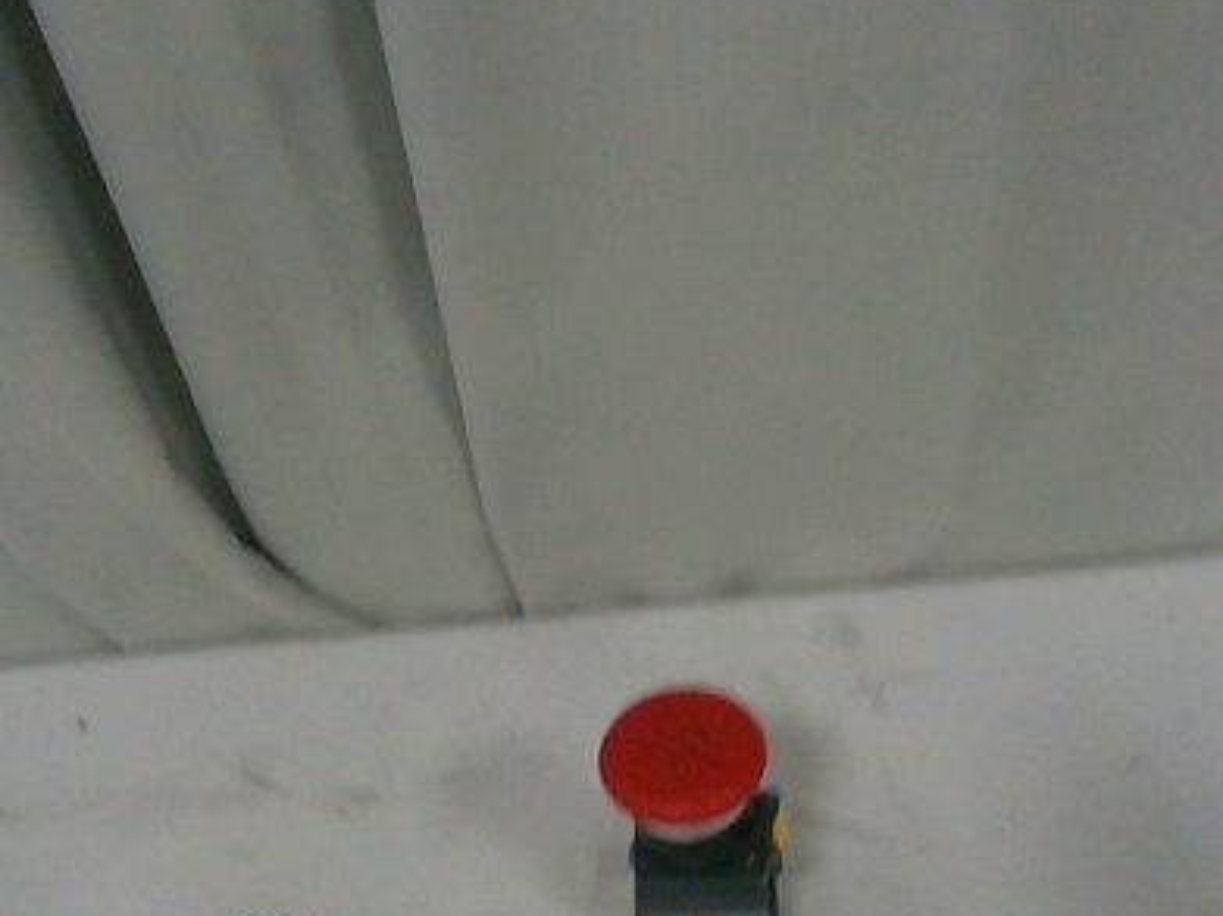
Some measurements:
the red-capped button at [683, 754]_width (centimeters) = 4
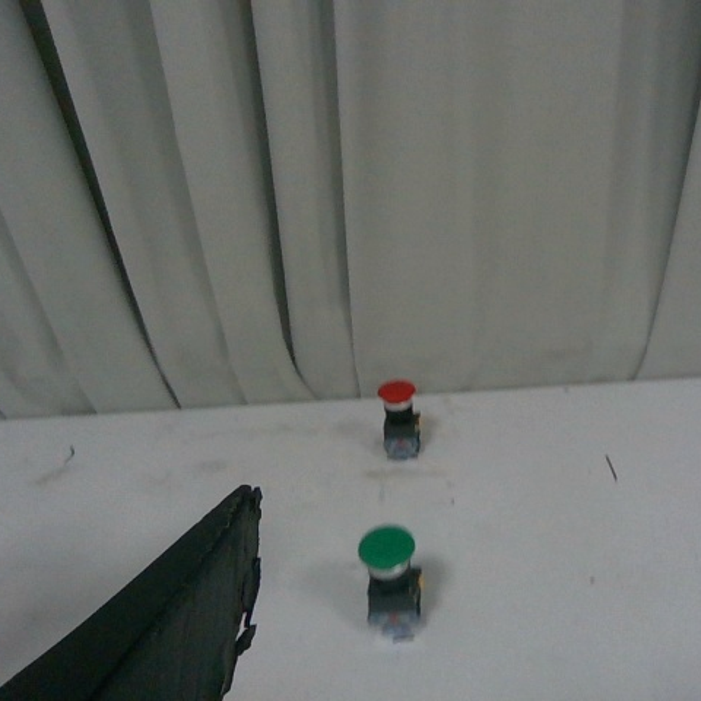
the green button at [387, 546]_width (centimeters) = 4
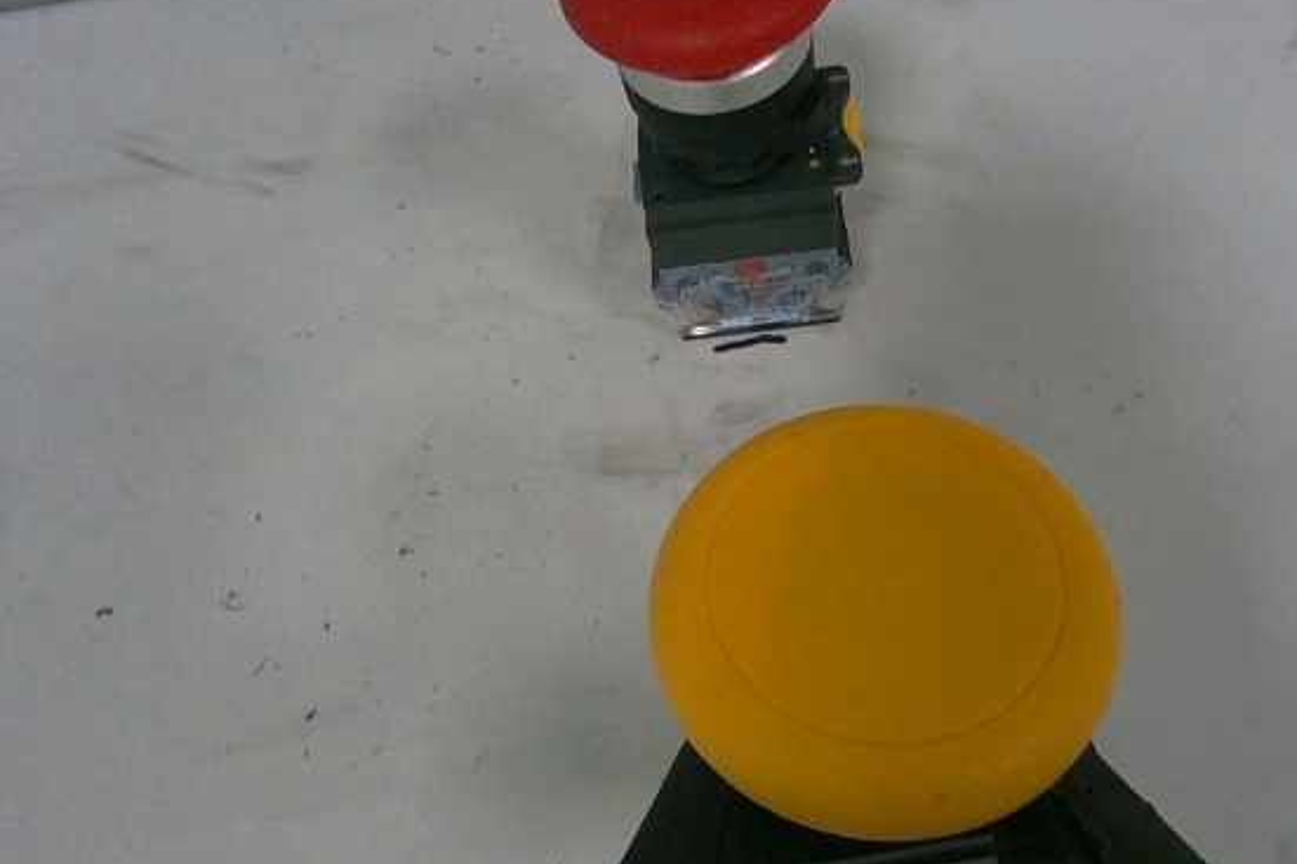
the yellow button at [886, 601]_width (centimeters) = 4
